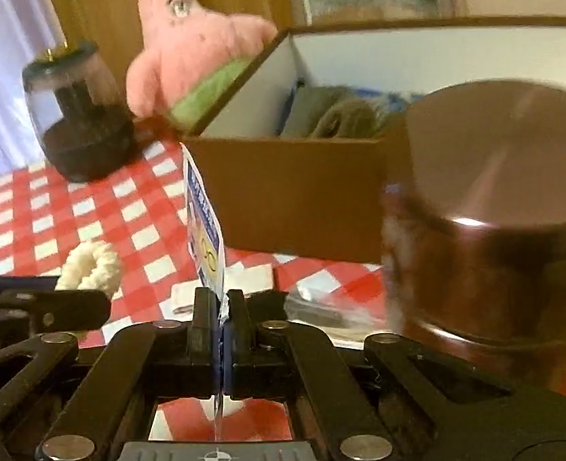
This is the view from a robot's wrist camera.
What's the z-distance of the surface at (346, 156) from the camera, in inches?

13.4 in

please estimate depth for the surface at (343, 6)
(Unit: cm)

61.5 cm

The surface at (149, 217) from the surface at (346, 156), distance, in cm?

26.1 cm

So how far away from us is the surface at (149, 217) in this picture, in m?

0.522 m

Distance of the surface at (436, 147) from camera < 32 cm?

yes

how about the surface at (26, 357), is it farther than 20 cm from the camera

no

